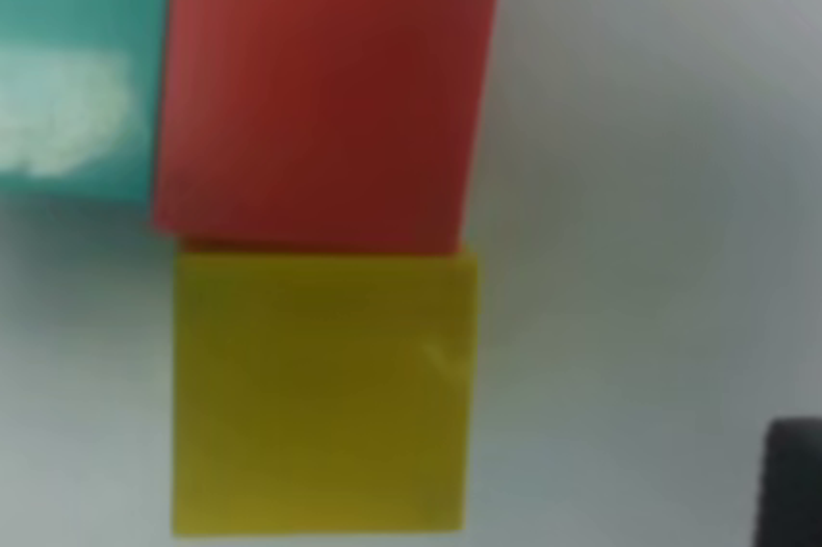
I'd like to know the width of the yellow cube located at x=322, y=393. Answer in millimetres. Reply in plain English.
Somewhere near 40 mm.
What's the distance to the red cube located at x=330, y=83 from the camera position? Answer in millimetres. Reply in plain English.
The camera is 147 mm from the red cube located at x=330, y=83.
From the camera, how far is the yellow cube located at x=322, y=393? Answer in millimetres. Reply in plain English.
156 mm.
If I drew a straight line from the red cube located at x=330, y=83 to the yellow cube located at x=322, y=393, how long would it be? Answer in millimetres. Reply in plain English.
42 mm
